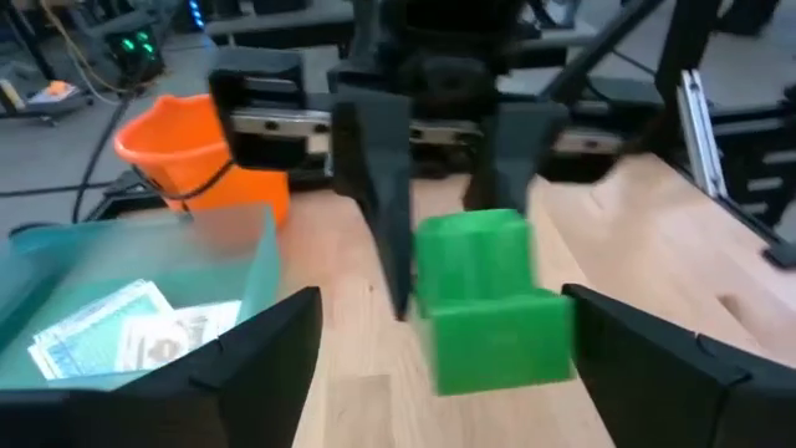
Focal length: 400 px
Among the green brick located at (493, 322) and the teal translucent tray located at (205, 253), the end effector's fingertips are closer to the green brick.
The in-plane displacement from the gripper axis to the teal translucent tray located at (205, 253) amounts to 21.5 cm to the left and 11.2 cm down.
